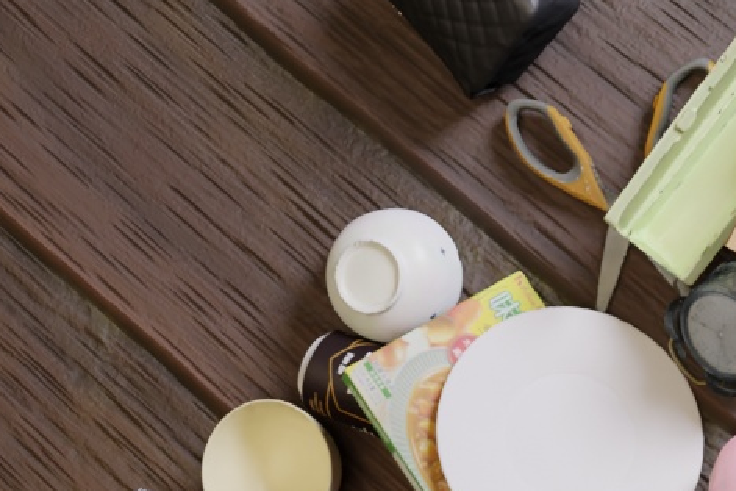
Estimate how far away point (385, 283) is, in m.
1.143
